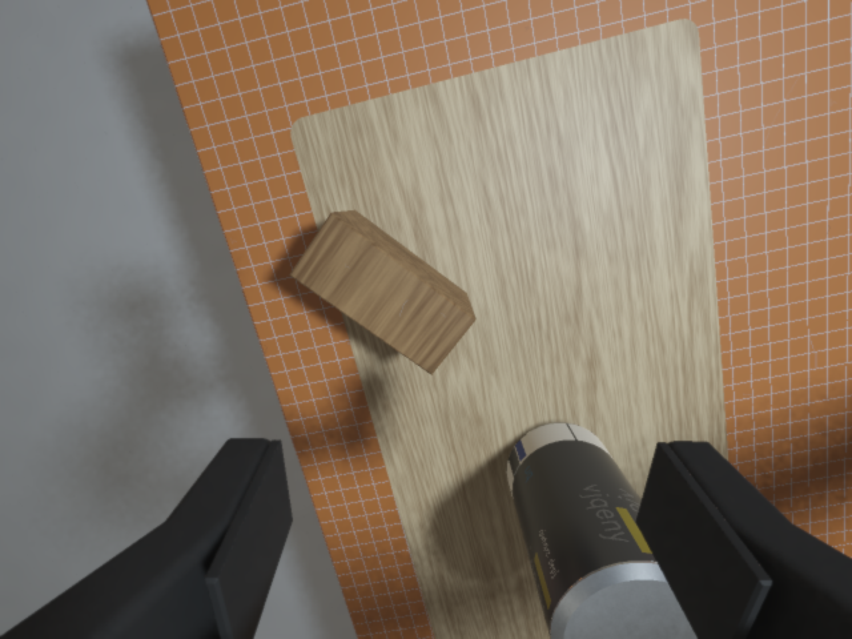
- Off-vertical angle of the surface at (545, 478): 0 deg
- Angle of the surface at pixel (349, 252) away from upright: 90 deg
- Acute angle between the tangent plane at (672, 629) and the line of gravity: 90 deg
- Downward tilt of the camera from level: 75 deg
